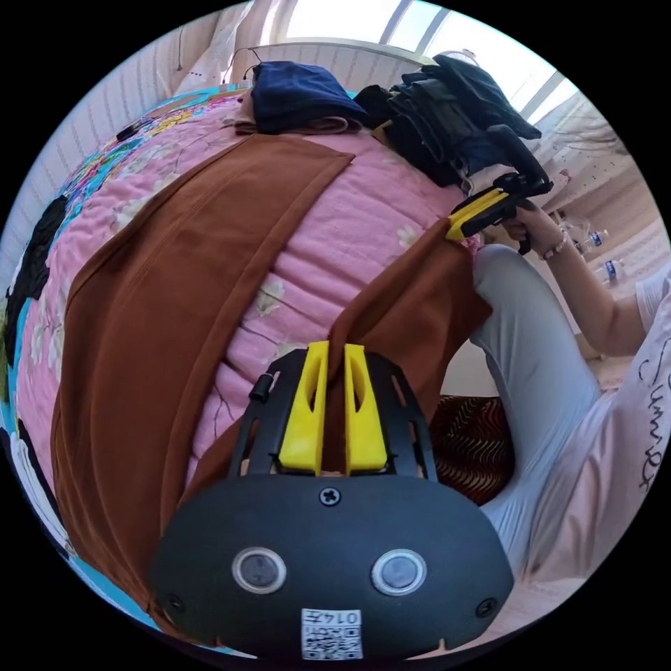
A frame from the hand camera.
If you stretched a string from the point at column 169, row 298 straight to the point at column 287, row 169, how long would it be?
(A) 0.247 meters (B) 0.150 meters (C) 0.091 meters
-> (A)
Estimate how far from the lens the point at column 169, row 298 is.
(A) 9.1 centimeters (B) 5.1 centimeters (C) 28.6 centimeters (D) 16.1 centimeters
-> (D)
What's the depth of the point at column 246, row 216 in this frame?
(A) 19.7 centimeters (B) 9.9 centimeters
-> (A)
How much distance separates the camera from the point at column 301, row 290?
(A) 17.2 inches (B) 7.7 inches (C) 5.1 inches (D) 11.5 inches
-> (B)
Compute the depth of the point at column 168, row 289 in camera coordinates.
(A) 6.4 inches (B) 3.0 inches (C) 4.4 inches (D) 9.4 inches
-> (A)
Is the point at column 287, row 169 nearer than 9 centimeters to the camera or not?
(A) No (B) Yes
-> (A)
